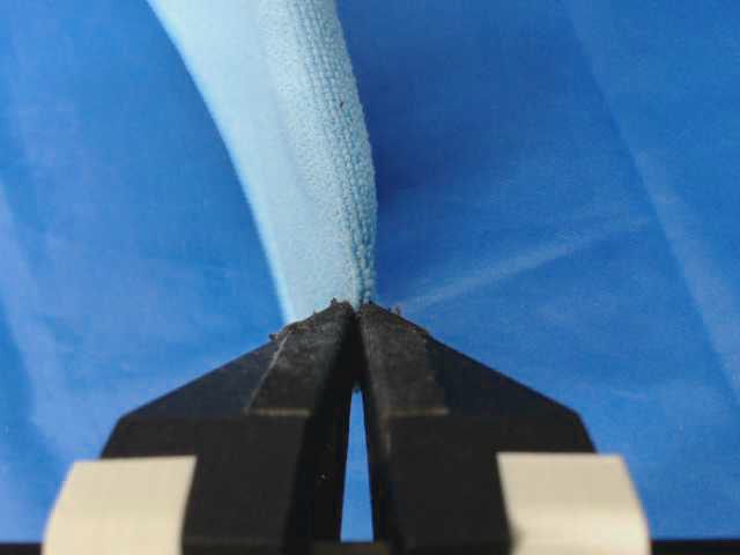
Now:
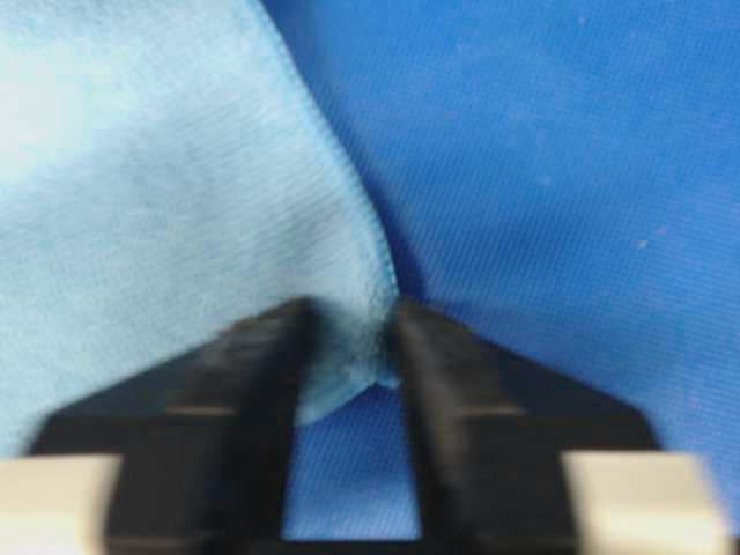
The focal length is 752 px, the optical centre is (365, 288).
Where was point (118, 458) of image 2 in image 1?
on the gripper
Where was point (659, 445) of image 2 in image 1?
on the gripper
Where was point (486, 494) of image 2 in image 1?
on the gripper
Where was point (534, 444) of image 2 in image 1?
on the gripper
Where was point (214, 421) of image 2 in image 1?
on the gripper
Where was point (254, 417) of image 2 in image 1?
on the gripper
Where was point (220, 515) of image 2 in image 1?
on the gripper
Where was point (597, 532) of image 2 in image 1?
on the gripper
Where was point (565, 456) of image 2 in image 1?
on the gripper
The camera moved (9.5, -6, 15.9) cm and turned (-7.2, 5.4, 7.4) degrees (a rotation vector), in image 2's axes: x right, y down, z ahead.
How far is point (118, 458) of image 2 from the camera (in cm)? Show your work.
In image 1: it moves with the camera, so can't triangulate
Estimated depth ≈ 7.8 cm
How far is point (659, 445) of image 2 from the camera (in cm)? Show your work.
In image 1: it moves with the camera, so can't triangulate
Estimated depth ≈ 8.1 cm
